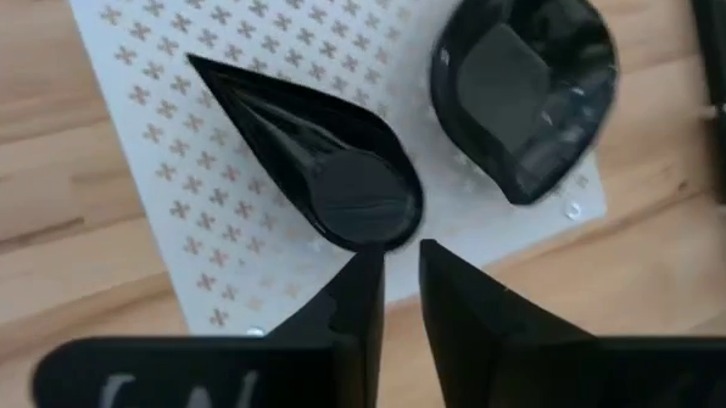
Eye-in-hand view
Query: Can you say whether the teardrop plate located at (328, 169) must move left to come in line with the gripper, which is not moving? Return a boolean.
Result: False
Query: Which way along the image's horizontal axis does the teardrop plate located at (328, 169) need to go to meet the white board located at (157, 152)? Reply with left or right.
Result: Left
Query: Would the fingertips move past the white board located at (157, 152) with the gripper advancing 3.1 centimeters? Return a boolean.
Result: False
